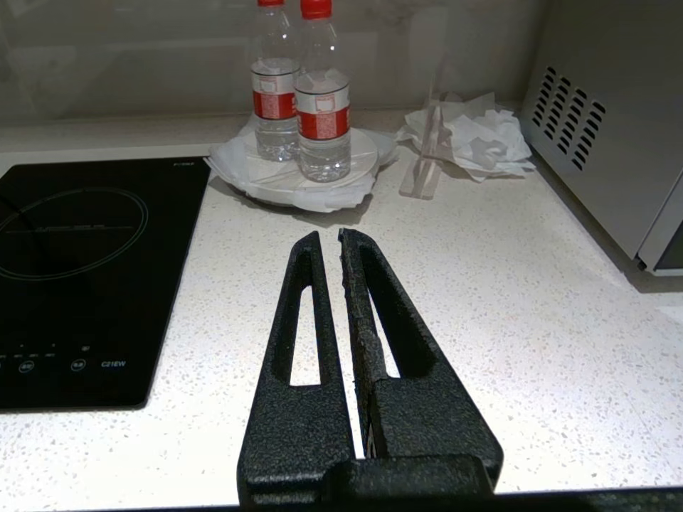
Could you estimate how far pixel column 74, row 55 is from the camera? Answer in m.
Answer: Close to 0.611 m.
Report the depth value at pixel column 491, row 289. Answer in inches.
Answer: It's about 18.2 in away.
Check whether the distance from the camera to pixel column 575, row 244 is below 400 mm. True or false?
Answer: False
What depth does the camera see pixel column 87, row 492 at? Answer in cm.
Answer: Somewhere near 29.5 cm.
